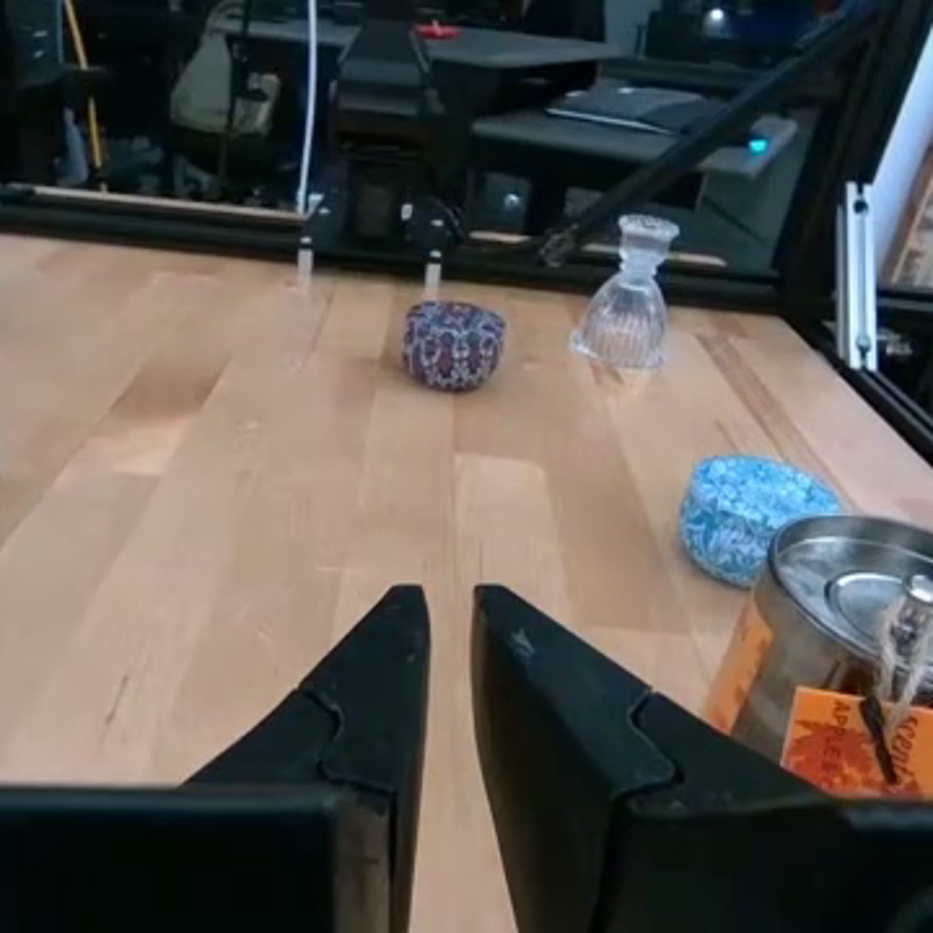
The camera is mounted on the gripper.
Q: Let's figure out how wide the small purple patterned holder is. Tell me briefly.
A: About 57 mm, judging by the image.
